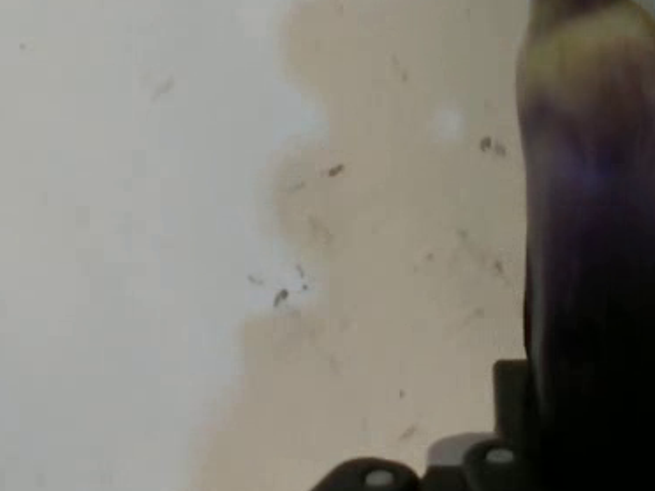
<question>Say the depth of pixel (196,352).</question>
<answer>0.295 m</answer>
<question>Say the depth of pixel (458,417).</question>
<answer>0.275 m</answer>
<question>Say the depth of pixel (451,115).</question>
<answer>0.274 m</answer>
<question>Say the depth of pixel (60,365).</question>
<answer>0.306 m</answer>
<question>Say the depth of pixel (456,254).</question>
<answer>0.274 m</answer>
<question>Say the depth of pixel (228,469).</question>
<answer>0.294 m</answer>
